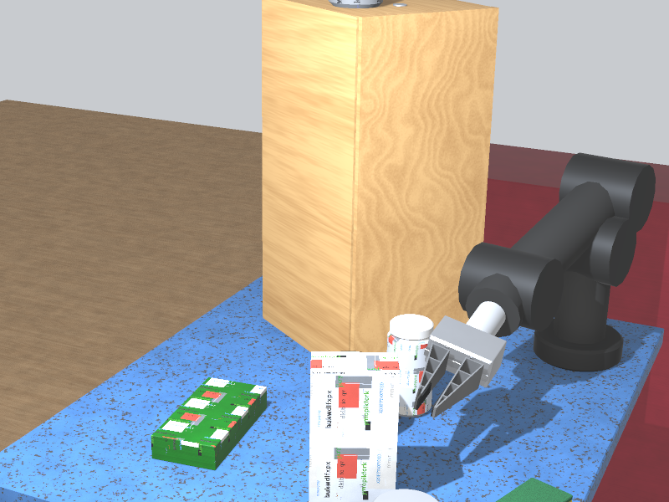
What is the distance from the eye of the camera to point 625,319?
265.6 cm

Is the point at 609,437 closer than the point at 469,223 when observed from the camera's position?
Yes

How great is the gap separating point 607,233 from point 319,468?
1.931 feet

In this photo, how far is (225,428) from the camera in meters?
1.434

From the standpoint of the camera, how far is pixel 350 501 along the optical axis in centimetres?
132.9

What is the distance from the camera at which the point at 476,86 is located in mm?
1608

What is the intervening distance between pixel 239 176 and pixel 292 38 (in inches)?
160.49

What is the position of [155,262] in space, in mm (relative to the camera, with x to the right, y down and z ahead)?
(-715, 45, 4494)

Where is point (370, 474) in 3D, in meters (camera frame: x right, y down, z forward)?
(0.043, 0.262, 1.317)

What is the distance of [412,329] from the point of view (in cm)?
150.3

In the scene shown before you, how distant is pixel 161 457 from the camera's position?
1421 mm

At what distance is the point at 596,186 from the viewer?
65.34 inches

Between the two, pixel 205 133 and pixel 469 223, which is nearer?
pixel 469 223

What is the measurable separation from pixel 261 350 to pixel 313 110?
1.270 feet

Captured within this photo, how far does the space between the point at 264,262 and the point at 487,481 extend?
1.942ft

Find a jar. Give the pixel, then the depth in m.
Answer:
[411, 358], 1.508 m

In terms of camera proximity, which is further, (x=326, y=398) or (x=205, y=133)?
(x=205, y=133)

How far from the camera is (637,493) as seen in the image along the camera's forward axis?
2.778 metres
